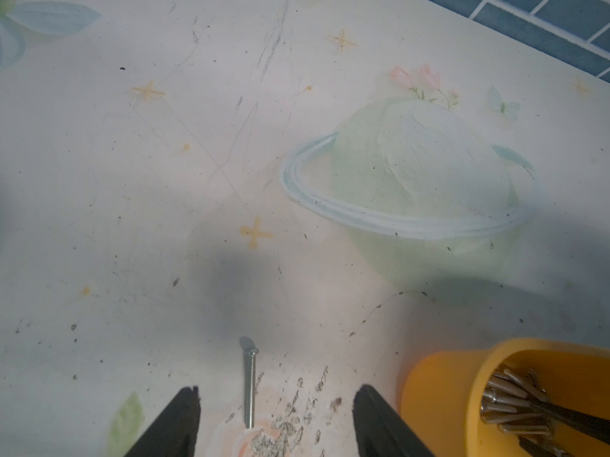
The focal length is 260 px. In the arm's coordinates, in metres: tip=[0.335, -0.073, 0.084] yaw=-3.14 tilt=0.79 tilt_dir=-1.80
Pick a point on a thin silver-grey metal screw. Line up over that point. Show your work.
Thin silver-grey metal screw: pixel (252, 351)
Going straight down, the gripper lands at: (250, 364)
Offset right in the image ≈ 0.001 m
Offset up in the image ≈ 0.008 m
Image right, in the arm's axes = (cos(yaw), sin(yaw)) = (cos(-3.14), sin(-3.14)) = (-1.000, -0.002)
Image up, in the arm's axes = (-sin(yaw), cos(yaw)) = (0.002, -1.000)
Move = offset right × image right + offset up × image up = 0.001 × (-1.000, -0.002) + 0.008 × (0.002, -1.000) = (-0.001, -0.008) m
New position = tip + move = (0.335, -0.073) + (-0.001, -0.008) = (0.334, -0.081) m
Length of the move = √((-0.001)² + (-0.008)²) = 0.008 m
Lined up before the move (within 0.02 m)? 0.008 < 0.02, so yes
